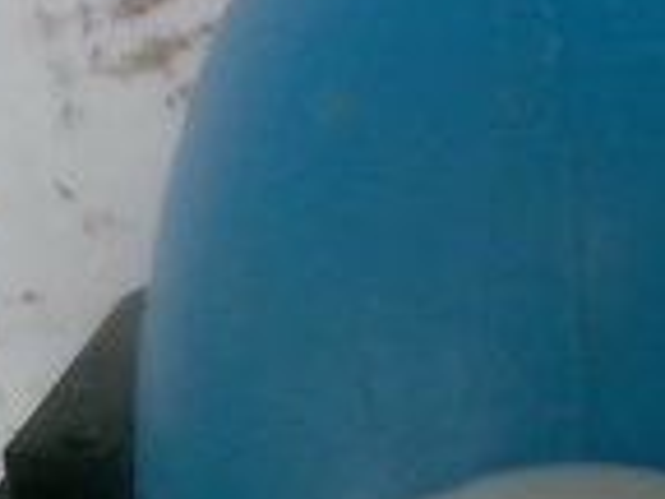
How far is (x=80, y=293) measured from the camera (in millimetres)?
225

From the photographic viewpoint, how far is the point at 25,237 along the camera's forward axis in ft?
0.738

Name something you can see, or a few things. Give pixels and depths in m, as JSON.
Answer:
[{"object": "blue bottle", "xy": [561, 210], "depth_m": 0.072}]

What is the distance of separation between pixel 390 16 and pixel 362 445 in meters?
0.033

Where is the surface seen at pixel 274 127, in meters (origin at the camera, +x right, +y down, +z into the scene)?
(-0.004, -0.009, 0.079)

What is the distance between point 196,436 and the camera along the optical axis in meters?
0.076

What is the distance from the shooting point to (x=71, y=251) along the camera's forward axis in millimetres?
224

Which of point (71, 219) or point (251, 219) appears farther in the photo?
point (71, 219)

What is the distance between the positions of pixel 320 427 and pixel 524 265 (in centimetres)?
1.8

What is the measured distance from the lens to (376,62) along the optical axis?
3.03 inches

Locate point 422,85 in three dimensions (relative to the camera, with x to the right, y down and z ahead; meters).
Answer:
(0.007, -0.012, 0.076)

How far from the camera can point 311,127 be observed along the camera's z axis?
77 mm

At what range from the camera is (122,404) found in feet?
0.284

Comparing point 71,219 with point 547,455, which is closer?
point 547,455

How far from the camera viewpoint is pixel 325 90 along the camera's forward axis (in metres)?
0.078

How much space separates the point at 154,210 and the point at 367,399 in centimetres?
15.7
